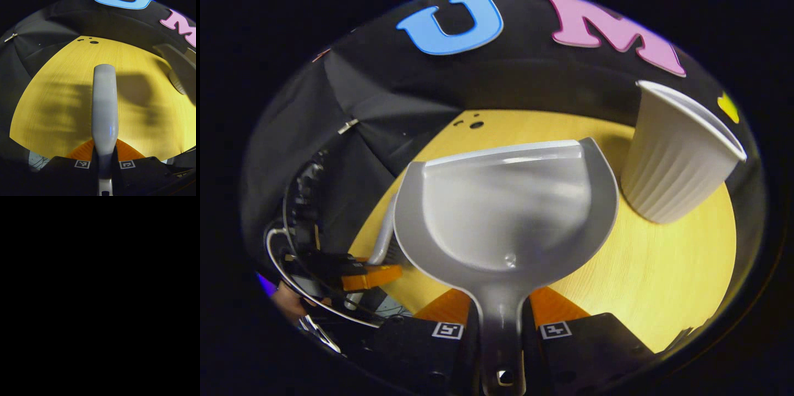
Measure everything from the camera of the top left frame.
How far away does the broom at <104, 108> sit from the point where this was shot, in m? approximately 0.105 m
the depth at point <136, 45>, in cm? approximately 45.8 cm
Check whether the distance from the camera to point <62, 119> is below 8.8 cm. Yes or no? no
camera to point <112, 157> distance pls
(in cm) approximately 8.7 cm
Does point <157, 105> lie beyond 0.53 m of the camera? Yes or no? no
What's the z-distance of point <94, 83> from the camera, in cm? approximately 12.2 cm
